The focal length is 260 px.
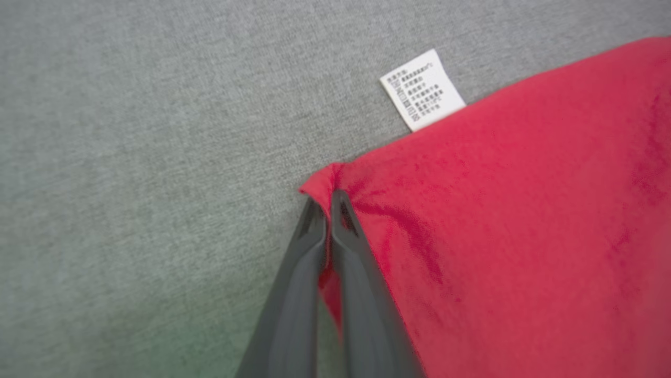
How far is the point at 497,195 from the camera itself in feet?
0.33

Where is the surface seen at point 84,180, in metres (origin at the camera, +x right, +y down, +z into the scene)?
(-0.090, 0.000, 0.089)

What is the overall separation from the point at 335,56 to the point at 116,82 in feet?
0.28

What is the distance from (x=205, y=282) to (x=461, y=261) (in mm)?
91

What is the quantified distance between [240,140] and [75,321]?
0.08 metres

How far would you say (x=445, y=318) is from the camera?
0.09m

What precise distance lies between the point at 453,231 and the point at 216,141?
9.4 centimetres

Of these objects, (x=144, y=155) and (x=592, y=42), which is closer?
(x=144, y=155)

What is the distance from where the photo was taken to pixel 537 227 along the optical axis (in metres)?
0.10

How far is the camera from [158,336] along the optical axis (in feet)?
0.27

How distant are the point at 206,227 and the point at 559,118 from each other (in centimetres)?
14.8

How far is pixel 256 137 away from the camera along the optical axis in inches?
3.72

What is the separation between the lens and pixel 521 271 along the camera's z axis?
0.313ft

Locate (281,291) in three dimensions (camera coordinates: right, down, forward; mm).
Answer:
(-13, 27, 62)

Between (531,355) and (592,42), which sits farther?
(592,42)

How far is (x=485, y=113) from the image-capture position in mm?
104

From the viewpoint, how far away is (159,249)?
0.09m

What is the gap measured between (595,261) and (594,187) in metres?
0.03

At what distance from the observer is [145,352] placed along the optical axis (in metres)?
0.08

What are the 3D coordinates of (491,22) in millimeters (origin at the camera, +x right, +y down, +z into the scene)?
(69, -70, 109)
